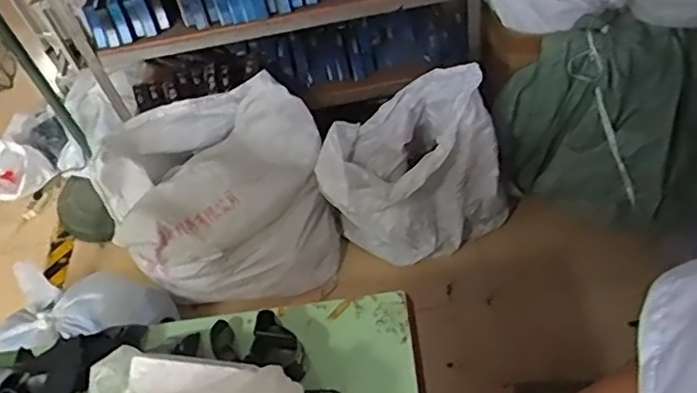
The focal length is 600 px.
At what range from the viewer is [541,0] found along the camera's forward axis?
153.6 centimetres

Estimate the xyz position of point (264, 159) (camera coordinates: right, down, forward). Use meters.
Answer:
(-0.242, -0.107, 1.749)

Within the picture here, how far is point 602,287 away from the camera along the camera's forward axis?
1800 millimetres

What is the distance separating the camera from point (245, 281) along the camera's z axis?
179.8 cm

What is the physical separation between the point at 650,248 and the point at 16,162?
7.333 ft

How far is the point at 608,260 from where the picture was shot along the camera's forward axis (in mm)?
1805

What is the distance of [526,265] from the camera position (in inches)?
72.54

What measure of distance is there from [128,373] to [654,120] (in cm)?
135.4

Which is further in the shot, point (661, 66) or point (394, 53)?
point (394, 53)

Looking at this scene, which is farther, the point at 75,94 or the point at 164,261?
the point at 75,94

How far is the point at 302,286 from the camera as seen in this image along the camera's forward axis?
184.5 cm

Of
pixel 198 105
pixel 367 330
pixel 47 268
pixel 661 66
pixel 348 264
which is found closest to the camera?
pixel 367 330

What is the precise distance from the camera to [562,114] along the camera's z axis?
1.65m

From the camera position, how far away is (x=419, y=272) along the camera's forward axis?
187.5cm

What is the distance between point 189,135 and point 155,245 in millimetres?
376

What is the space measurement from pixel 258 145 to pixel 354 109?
370 millimetres

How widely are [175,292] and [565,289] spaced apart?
1173 mm

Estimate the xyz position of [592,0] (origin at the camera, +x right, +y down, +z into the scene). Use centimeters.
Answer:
(59.6, -47.8, 146.2)

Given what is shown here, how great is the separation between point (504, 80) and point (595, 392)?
1.31 m

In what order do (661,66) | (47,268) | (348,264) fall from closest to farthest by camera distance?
(661,66)
(348,264)
(47,268)

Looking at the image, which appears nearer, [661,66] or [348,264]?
[661,66]

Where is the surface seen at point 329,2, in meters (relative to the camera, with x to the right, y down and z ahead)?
(-0.053, -0.530, 1.648)

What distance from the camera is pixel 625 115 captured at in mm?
1527
